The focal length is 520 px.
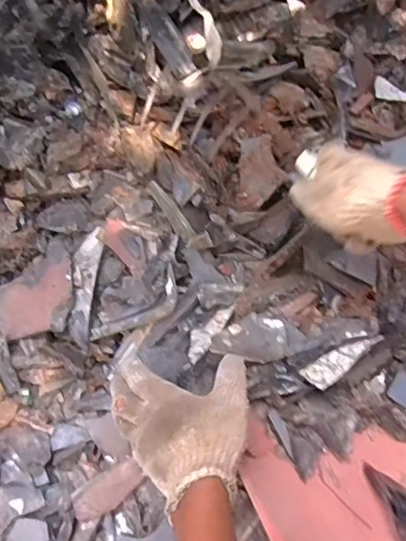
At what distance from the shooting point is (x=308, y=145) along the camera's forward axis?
690 mm

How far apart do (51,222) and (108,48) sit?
246 mm

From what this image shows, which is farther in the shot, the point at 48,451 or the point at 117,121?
the point at 117,121

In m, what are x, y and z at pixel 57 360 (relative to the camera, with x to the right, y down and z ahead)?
(-0.172, 0.106, 0.615)

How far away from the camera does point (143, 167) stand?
0.648 meters

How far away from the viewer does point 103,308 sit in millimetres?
628

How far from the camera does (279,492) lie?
1.659 feet

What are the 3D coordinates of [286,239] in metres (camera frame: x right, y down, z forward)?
(0.097, -0.035, 0.596)

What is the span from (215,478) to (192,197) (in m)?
0.354

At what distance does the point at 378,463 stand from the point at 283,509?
5.10 inches

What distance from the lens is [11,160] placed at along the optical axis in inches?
24.17

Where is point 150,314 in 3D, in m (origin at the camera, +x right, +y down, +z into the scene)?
(-0.060, 0.050, 0.600)

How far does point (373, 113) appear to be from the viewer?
0.719 m

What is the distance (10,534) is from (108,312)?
0.259 metres

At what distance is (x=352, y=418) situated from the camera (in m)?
0.566

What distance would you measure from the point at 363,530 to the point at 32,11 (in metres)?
0.656

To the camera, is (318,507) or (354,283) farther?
(354,283)

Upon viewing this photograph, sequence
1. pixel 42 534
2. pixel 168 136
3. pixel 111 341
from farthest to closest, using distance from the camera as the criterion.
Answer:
pixel 168 136 → pixel 111 341 → pixel 42 534

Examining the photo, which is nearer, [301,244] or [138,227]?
[301,244]

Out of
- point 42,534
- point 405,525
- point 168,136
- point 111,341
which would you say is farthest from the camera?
point 168,136

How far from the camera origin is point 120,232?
635 millimetres

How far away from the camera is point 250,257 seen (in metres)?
0.627

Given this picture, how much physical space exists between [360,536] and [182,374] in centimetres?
24.7
